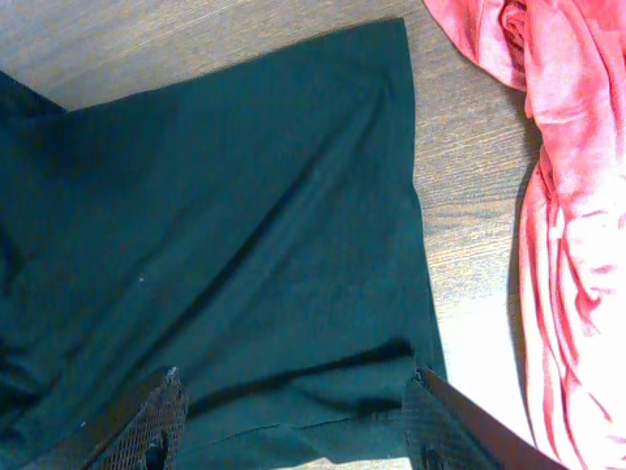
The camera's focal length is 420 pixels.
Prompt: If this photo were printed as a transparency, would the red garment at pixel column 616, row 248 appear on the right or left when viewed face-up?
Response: right

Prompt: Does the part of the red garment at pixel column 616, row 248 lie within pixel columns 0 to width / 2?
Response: no

